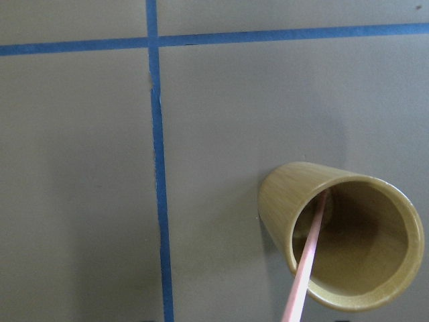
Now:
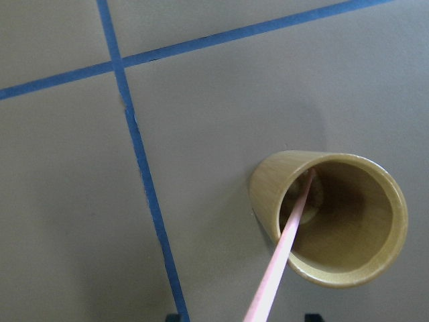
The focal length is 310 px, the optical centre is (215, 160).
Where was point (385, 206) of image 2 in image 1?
[401, 237]
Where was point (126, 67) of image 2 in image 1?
[161, 46]
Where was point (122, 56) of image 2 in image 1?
[159, 34]
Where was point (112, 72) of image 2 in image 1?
[146, 49]
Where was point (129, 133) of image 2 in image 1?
[150, 112]
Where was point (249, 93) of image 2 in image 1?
[279, 97]
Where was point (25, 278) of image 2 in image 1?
[19, 237]
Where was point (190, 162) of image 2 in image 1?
[206, 154]
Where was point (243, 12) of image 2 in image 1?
[289, 14]
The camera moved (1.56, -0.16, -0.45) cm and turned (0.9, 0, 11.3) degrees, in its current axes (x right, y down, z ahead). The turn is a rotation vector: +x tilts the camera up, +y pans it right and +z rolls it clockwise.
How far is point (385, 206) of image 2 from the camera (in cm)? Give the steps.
Match in image 1: (401, 237)
Lens distortion: small
Without the rotation = (401, 237) rotated by (-0.9, 0, -11.3) degrees = (414, 204)
Shift in x = 414 - 385 = 29 px
Pixels from centre = 414 - 215 = 199 px
Depth = (focal length * move right - pixels from centre * move ahead) / shift = (310 * 1.56 - 199 * (-0.45)) / 29 = (483.6 - (-89.55)) / 29 = 573.15 / 29 = 19.8 cm
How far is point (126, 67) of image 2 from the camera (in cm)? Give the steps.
Match in image 1: (161, 46)
Lens distortion: small
Without the rotation = (161, 46) rotated by (-0.9, 0, -11.3) degrees = (141, 64)
Shift in x = 141 - 126 = 15 px
Pixels from centre = 141 - 215 = -74 px
Depth = (focal length * move right - pixels from centre * move ahead) / shift = (310 * 1.56 - (-74) * (-0.45)) / 15 = (483.6 - 33.3) / 15 = 450.3 / 15 = 30.0 cm
